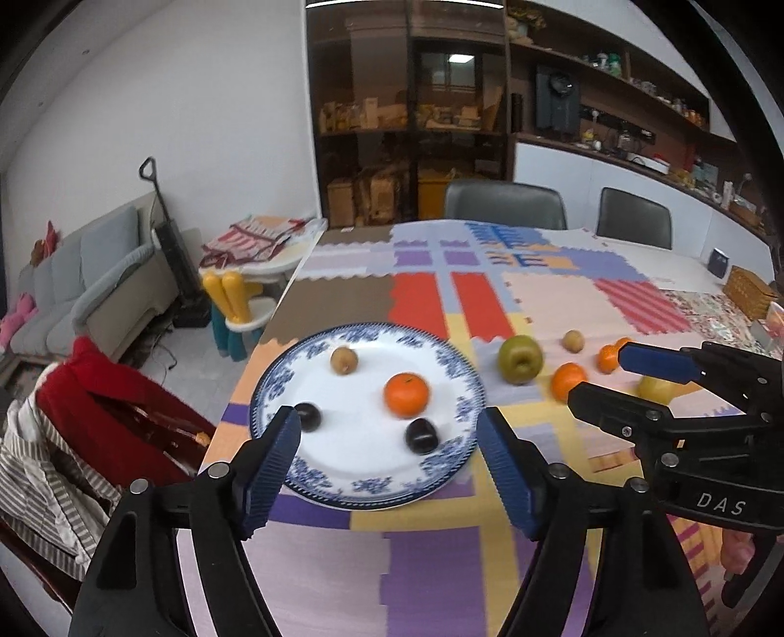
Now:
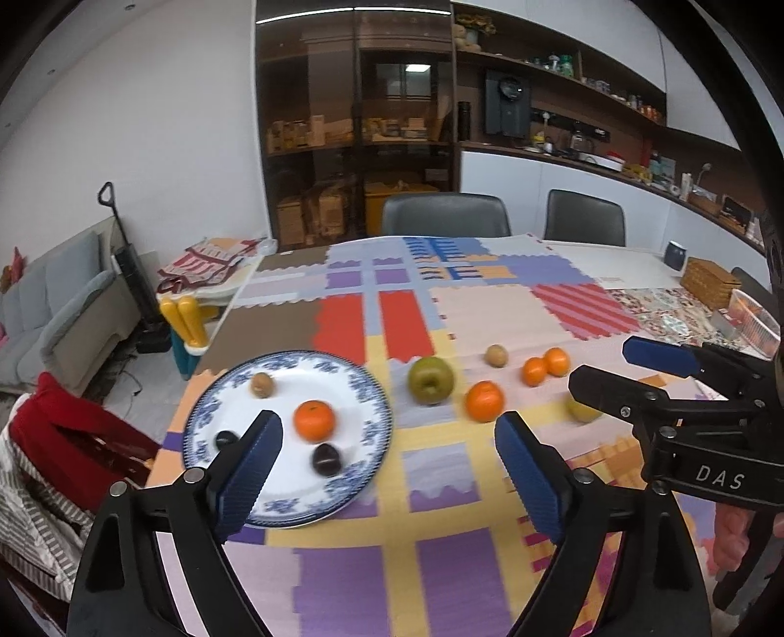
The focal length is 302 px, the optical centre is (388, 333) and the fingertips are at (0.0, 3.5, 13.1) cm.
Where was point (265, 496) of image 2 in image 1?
[352, 474]
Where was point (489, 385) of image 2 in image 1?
[576, 368]
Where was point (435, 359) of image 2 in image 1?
[526, 338]
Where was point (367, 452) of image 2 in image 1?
[463, 428]
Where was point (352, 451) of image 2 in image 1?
[446, 427]
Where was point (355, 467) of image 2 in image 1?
[452, 443]
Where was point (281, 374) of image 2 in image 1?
[360, 346]
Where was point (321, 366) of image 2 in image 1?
[404, 340]
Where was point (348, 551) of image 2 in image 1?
[444, 534]
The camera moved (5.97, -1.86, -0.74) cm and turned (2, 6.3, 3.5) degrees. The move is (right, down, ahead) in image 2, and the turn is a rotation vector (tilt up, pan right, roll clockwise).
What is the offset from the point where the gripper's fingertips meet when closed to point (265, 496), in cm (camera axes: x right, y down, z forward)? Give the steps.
In image 1: (352, 474)
Lens distortion: too large to triangulate
Estimated depth ≈ 21.3 cm
Right of the camera ≈ -10.4 cm
Down from the camera ≈ 13.7 cm
Offset = (right, down, depth) − fingertips = (-10.4, 13.7, 21.3) − (0.0, 3.5, 13.1) = (-10.4, 10.2, 8.2) cm
Would closing now pinch that exact spot? no
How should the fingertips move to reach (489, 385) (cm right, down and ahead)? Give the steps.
In image 1: (576, 368)
Lens distortion: too large to triangulate
Estimated depth ≈ 27.7 cm
Right of the camera ≈ 9.7 cm
Down from the camera ≈ 5.1 cm
Offset = (right, down, depth) − fingertips = (9.7, 5.1, 27.7) − (0.0, 3.5, 13.1) = (9.7, 1.6, 14.6) cm
Would closing now pinch that exact spot? no
